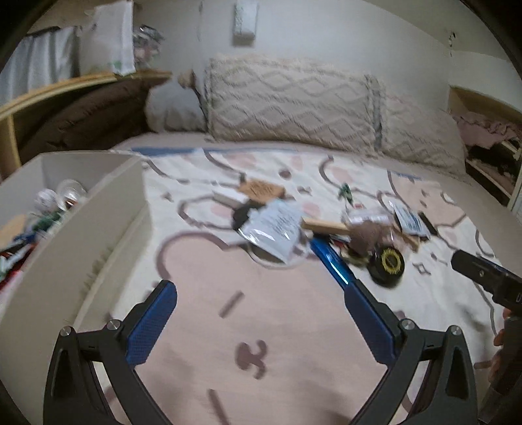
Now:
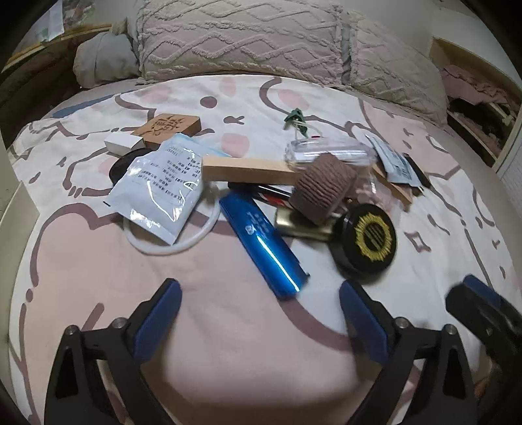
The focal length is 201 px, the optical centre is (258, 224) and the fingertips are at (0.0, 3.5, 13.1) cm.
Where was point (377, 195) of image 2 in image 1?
[394, 241]
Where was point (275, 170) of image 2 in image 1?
[340, 228]
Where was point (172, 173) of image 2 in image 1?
[282, 224]
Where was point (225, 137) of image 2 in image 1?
[304, 204]
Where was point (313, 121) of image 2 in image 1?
[356, 193]
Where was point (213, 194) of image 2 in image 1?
[304, 238]
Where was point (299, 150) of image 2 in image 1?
[351, 216]
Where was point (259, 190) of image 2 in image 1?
[330, 237]
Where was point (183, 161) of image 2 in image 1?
[286, 217]
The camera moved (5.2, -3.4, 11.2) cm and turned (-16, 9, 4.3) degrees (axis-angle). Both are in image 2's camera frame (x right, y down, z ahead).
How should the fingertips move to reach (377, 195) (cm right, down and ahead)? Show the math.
Match in image 1: (394, 241)
Lens distortion: too large to triangulate
Estimated depth ≈ 14.2 cm
Right of the camera ≈ 9.7 cm
Down from the camera ≈ -2.4 cm
From the fingertips = (right, down, depth) − fingertips = (9.7, -2.4, 14.2) − (0.0, 3.5, 13.1) = (9.7, -5.9, 1.1) cm
Between the fingers? no
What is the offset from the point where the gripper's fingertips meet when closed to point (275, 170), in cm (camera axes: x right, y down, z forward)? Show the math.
Match in image 1: (340, 228)
Lens distortion: too large to triangulate
Estimated depth ≈ 13.8 cm
Right of the camera = (x − centre x) × depth ÷ focal length = (275 − 258) × 13.8 ÷ 201 = 1.2 cm
Down from the camera = (y − centre y) × depth ÷ focal length = (170 − 224) × 13.8 ÷ 201 = -3.7 cm
From the fingertips = (right, down, depth) − fingertips = (1.2, -3.7, 13.8) − (0.0, 3.5, 13.1) = (1.2, -7.2, 0.7) cm
Between the fingers? no
